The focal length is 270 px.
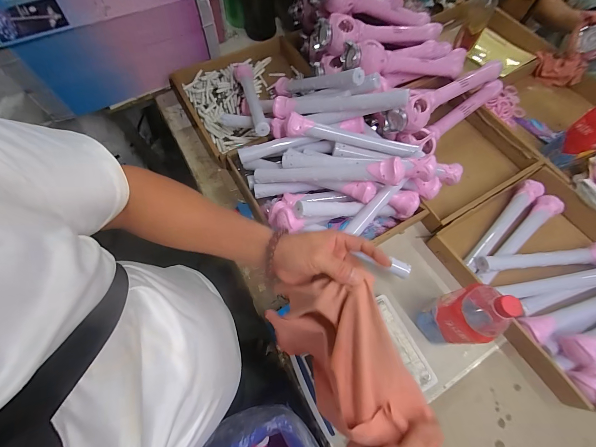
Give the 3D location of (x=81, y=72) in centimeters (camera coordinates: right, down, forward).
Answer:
(-54.9, -38.3, 68.5)

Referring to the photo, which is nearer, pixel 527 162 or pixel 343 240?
pixel 343 240

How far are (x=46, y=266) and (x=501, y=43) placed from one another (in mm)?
1423

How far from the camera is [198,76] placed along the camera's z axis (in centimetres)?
82.5

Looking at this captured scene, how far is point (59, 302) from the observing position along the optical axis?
0.576 ft

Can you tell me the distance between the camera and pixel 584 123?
0.644 m

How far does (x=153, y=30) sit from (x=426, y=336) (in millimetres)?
987

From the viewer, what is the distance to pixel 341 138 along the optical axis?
0.614m

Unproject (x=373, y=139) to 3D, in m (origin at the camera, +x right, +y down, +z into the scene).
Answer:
(0.172, -0.191, 0.616)

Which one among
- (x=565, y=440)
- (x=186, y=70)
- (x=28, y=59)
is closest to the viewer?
(x=565, y=440)

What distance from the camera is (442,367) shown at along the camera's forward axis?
53.9 cm

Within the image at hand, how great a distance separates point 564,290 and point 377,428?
0.544 meters

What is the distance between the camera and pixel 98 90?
29.37 inches

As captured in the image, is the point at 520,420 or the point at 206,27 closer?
the point at 520,420

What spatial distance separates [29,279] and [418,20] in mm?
1027

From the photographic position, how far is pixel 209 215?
0.330m

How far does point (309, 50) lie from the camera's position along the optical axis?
33.30 inches

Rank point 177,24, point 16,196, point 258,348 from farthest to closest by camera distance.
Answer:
1. point 258,348
2. point 177,24
3. point 16,196

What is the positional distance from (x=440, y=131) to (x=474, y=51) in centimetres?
50.3

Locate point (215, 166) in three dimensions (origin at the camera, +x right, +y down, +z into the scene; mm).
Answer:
(-219, -151, 717)

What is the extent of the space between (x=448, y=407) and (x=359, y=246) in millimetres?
438

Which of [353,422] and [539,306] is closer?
[353,422]

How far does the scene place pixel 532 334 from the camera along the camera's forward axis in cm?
52.6
